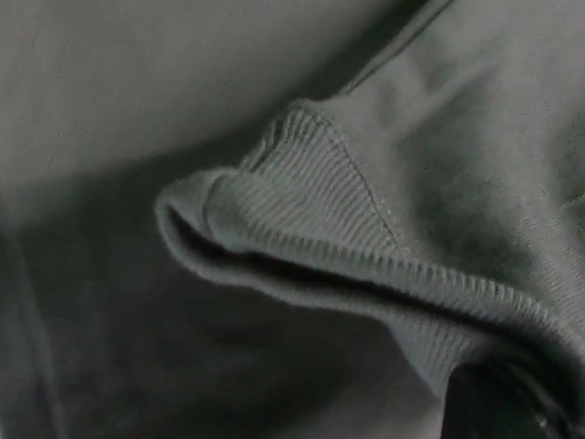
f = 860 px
**depth of the spot at (164, 48)
Answer in millimetres. Reply in plain English.**
Depth: 238 mm.

**What distance separates the spot at (164, 48) from the spot at (5, 398) in millimetres? Reply in plain English.**
Best guess: 105 mm.

**How long would a straight line from the spot at (170, 417) to the spot at (236, 371) be in millimetres? Reply in plain English.**
Roughly 24 mm.

**The spot at (337, 172) closer than the spot at (236, 371)? Yes or no?**
yes

**Which one's nearer, the spot at (170, 417) or the spot at (573, 41)? Reply in plain English.**
The spot at (170, 417), it seems.

**What is the depth value of the spot at (25, 338) in millimetres? Reply in plain English.**
The spot at (25, 338) sits about 226 mm away.

